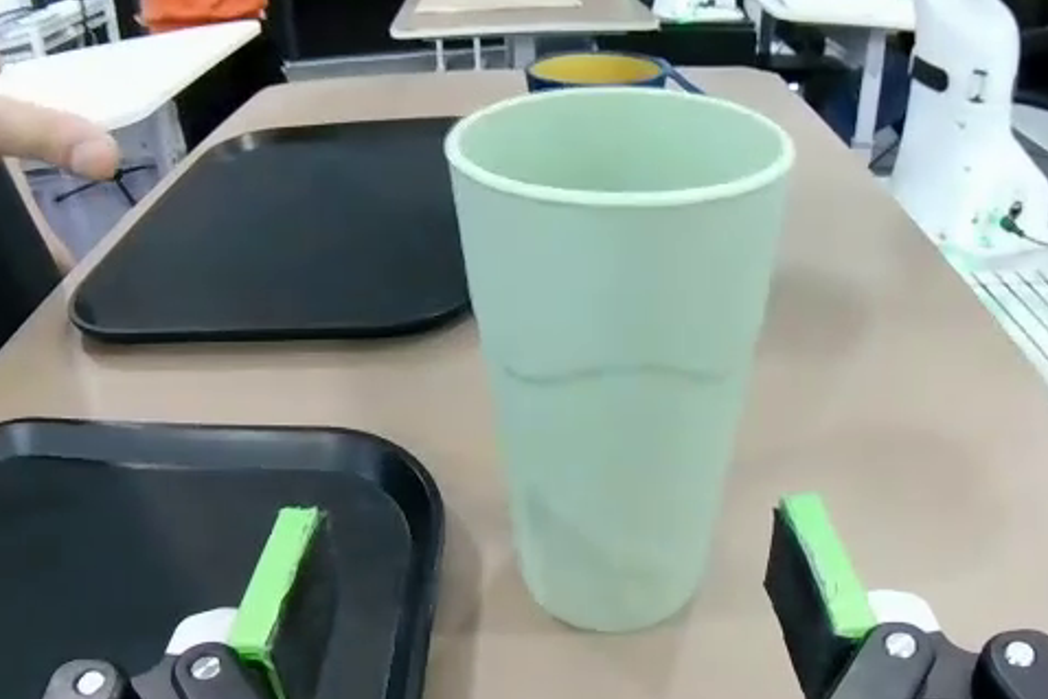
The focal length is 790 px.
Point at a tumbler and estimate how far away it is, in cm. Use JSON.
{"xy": [619, 347], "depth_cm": 18.1}
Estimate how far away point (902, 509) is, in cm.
29.0
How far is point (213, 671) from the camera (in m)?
0.09
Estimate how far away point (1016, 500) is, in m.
0.29
